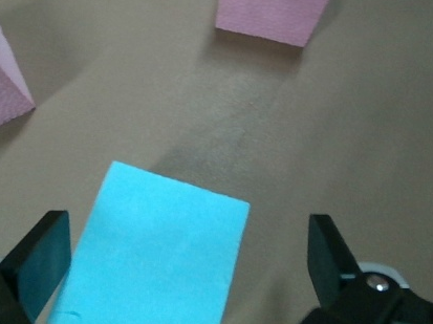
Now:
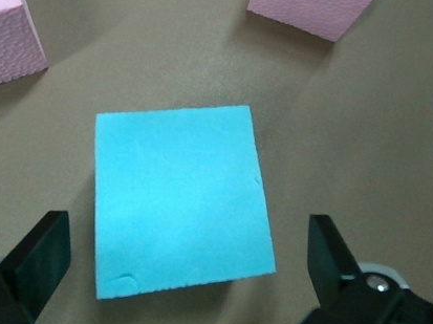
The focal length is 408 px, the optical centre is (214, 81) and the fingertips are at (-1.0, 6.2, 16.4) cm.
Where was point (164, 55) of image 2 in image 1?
[140, 81]
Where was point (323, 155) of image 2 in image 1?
[299, 157]
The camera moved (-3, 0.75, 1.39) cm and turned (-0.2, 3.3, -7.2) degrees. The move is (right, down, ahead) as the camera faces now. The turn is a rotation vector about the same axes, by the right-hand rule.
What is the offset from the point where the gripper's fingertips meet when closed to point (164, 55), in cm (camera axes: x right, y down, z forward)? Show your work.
In image 1: (140, 81)
Lens distortion: small
With the camera's turn undone = (140, 81) rotated by (0.2, -3.3, 7.2) degrees = (116, 69)
Shift in x = 116 - 164 = -48 px
Pixels from centre = 116 - 214 = -98 px
Depth = (focal length × move right - pixels from centre × move ahead) / shift = (408 × (-3) - (-98) × 1.39) / (-48) = (-1224 - (-136.22)) / (-48) = -1087.78 / (-48) = 22.7 cm
Right of the camera = (x - centre x) × depth / focal length = (164 - 214) × 22.7 / 408 = -2.8 cm
Down from the camera = (y - centre y) × depth / focal length = (55 - 81) × 22.7 / 408 = -1.4 cm
Offset = (right, down, depth) - fingertips = (-2.8, -1.4, 22.7) - (-1.0, 6.2, 16.4) = (-1.8, -7.6, 6.3) cm
If I closed now, would that point be between the fingertips? no
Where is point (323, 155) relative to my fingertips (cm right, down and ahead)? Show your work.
In image 1: (299, 157)
Lens distortion: small
With the camera's turn undone = (299, 157) rotated by (0.2, -3.3, 7.2) degrees = (265, 163)
Shift in x = 265 - 323 = -58 px
Pixels from centre = 265 - 214 = 51 px
Depth = (focal length × move right - pixels from centre × move ahead) / shift = (408 × (-3) - 51 × 1.39) / (-58) = (-1224 - 70.89) / (-58) = -1294.89 / (-58) = 22.3 cm
Right of the camera = (x - centre x) × depth / focal length = (323 - 214) × 22.3 / 408 = 6.0 cm
Down from the camera = (y - centre y) × depth / focal length = (155 - 81) × 22.3 / 408 = 4.0 cm
Offset = (right, down, depth) - fingertips = (6.0, 4.0, 22.3) - (-1.0, 6.2, 16.4) = (7.0, -2.2, 5.9) cm
If I closed now, would that point be between the fingertips? no
